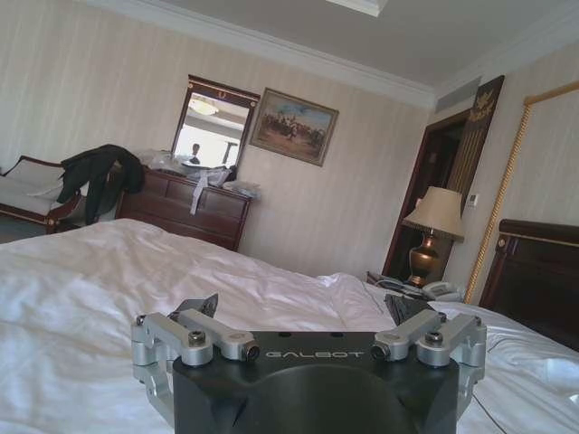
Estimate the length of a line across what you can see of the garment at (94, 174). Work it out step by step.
True span: about 50.2 cm
Edge pixels: (79, 153), (114, 203)
Span in pixels = sqrt((114 - 79)^2 + (203 - 153)^2) = 61 px
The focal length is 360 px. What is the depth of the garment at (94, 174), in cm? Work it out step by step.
Depth = focal length * true span / span in pixels = 360 * 50.2 / 61 = 296.3 cm
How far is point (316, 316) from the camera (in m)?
1.159
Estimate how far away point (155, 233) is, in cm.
174.7
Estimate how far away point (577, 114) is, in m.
1.865
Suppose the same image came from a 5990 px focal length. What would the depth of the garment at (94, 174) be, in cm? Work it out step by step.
Depth = focal length * true span / span in pixels = 5990 * 50.2 / 61 = 4929.5 cm
